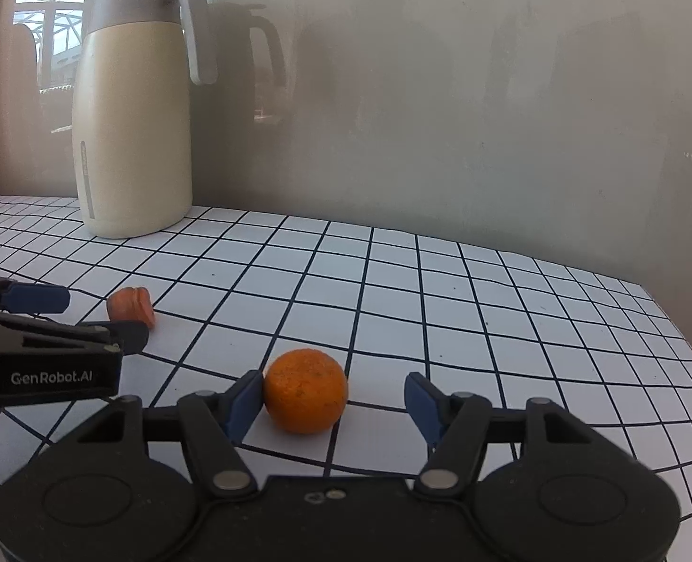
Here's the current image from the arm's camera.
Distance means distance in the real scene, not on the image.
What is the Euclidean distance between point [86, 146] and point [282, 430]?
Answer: ~307 mm
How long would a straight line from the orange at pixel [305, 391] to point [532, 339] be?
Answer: ~195 mm
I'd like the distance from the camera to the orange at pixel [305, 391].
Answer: ~125 mm
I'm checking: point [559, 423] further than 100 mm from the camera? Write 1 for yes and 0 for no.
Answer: 0
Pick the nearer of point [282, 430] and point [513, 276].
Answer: point [282, 430]
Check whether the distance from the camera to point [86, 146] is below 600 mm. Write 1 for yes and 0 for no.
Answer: 1
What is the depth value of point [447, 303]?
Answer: ~269 mm
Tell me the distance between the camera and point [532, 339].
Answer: ~240 mm
